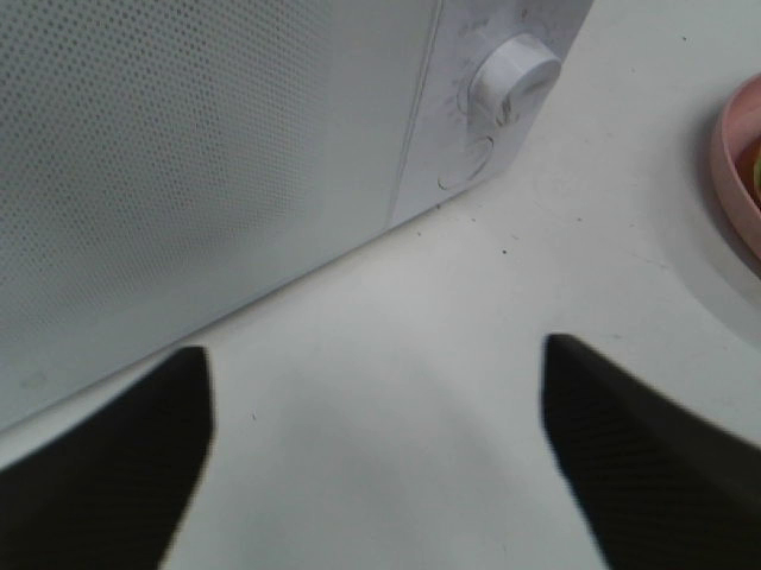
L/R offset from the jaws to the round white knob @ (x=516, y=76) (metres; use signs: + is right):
+0.057
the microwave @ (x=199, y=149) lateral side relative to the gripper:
left
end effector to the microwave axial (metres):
0.086
